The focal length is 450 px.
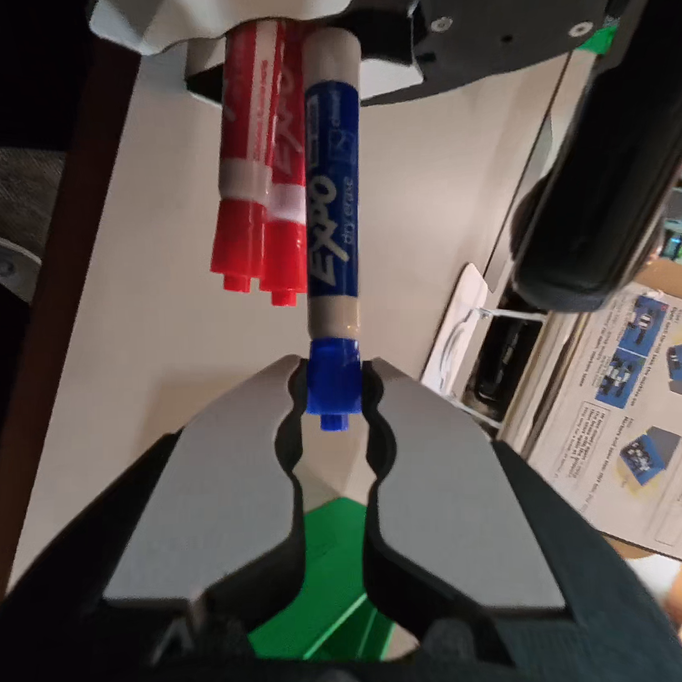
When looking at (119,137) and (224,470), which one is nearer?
(224,470)

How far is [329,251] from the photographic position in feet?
0.448

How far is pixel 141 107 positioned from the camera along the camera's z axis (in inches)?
7.09

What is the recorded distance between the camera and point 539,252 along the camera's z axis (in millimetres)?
110

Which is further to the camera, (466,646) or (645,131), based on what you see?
(645,131)

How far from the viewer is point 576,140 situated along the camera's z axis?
0.352ft

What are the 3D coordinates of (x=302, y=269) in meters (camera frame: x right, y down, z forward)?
(-0.014, -0.025, 0.164)

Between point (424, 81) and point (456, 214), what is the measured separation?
13.61 inches

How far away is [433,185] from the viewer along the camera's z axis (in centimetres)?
43.1

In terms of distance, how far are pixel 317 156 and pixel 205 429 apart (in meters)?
0.089

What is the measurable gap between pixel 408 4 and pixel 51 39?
0.516 feet

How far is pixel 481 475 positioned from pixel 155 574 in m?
0.060

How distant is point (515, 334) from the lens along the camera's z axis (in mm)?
2189

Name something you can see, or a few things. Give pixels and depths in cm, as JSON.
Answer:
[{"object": "blue marker", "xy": [332, 207], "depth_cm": 13.8}, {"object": "pale desk", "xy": [162, 316], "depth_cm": 21.5}]

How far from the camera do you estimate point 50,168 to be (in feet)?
2.695

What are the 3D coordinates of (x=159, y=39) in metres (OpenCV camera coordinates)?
(-0.054, -0.088, 0.143)

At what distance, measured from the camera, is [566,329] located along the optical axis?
502 millimetres
